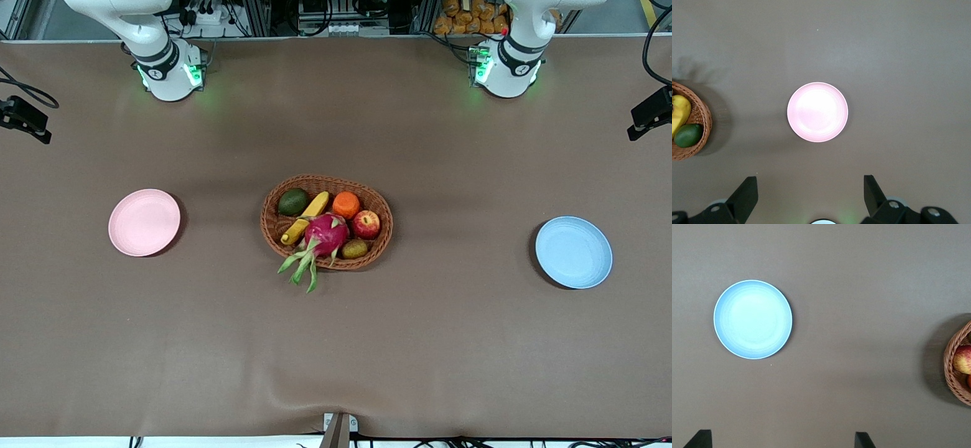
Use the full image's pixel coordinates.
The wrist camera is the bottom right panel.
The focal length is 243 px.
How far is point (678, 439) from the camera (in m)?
0.70
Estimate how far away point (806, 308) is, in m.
0.63
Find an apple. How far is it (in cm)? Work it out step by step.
Location: (969, 360)
Opposite edges: (970, 345), (970, 374)
Size in the image = 374 - 345 = 29 px
Physical size ~ 7.1 cm
Depth = focal length * physical size / size in the image = 243 * 7.1 / 29 = 59.5 cm
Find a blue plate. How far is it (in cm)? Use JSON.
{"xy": [752, 320], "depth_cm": 63.0}
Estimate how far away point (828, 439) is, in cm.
69.3
